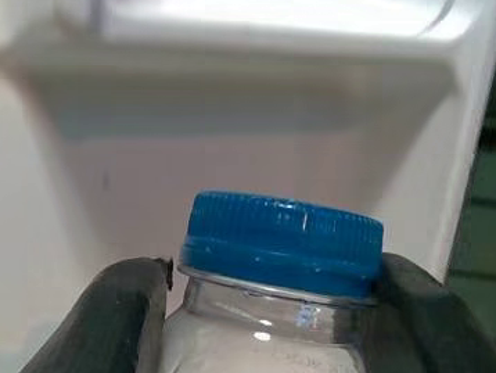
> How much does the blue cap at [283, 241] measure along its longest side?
Approx. 3.1 cm
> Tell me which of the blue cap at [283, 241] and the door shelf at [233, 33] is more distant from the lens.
The door shelf
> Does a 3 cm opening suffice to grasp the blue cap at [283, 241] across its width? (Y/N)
Y
